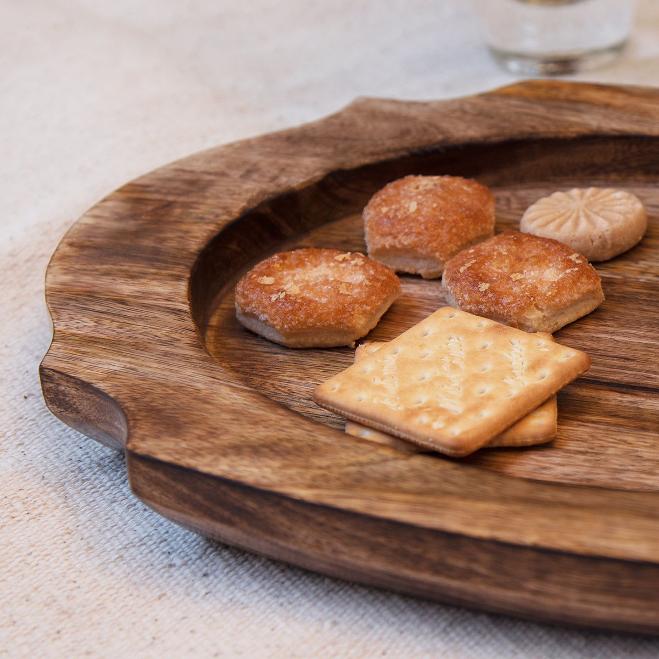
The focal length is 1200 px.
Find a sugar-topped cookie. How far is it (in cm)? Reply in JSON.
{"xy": [523, 281], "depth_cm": 38.8}
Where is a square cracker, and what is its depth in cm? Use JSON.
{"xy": [451, 381], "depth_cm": 33.7}
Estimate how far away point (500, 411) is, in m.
0.325
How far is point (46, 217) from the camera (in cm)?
50.1
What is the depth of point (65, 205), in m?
0.509
